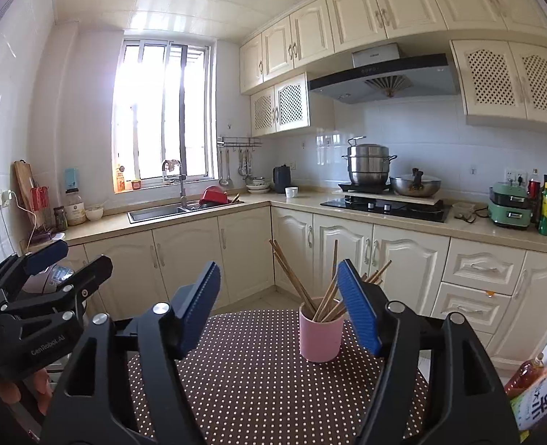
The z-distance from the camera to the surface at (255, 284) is 1.69 metres.
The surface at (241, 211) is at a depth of 1.50 metres.
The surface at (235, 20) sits 1.29 metres from the camera.
